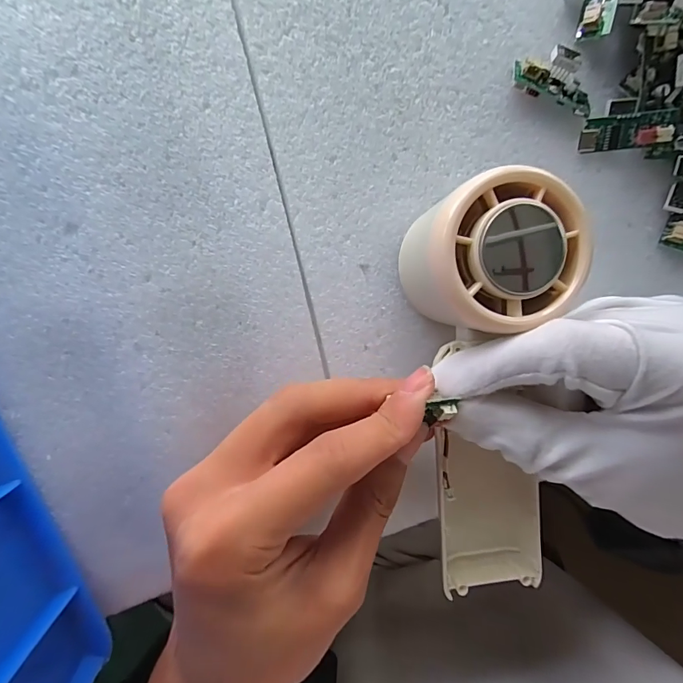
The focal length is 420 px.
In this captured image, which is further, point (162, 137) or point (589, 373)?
point (162, 137)

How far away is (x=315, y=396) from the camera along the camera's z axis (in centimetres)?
14.7

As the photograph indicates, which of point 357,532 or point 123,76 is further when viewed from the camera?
point 123,76

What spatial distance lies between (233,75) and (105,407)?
147 millimetres

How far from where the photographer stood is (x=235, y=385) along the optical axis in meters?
0.182

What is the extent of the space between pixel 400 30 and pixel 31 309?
19.3cm

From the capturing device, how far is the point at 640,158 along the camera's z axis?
0.197 m

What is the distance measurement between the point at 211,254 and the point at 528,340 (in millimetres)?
127

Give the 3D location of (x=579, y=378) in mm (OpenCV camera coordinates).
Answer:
(75, 12, 132)

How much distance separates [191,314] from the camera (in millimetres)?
175

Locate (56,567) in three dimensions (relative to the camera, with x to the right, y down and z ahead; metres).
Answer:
(-0.116, 0.093, 0.171)

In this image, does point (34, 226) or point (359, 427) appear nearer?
point (359, 427)

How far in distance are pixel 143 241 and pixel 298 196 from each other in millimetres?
66

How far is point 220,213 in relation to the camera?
0.174 meters

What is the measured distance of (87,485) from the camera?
17.9 cm

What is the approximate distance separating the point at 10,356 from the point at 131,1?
0.148 m

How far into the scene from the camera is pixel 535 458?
0.484ft

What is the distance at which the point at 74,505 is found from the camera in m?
0.179

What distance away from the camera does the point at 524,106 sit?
0.187m

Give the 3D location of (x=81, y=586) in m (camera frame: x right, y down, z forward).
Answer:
(-0.109, 0.103, 0.176)

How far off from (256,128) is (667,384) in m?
0.173
